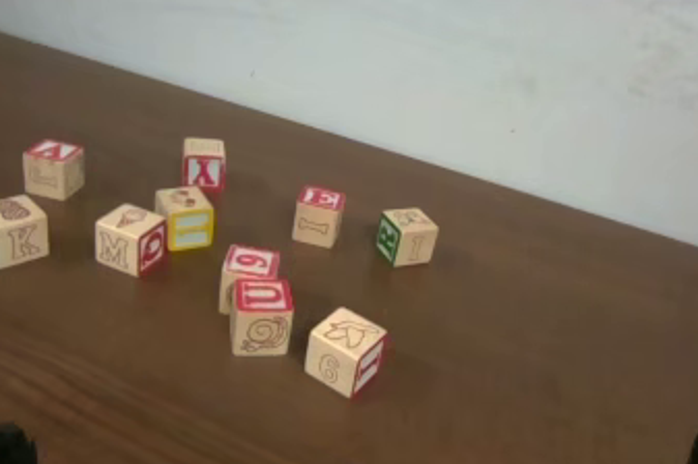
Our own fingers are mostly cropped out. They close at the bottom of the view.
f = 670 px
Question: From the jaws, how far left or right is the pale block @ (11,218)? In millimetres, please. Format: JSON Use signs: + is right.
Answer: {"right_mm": -203}

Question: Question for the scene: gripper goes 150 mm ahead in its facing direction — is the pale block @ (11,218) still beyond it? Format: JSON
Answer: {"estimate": true}

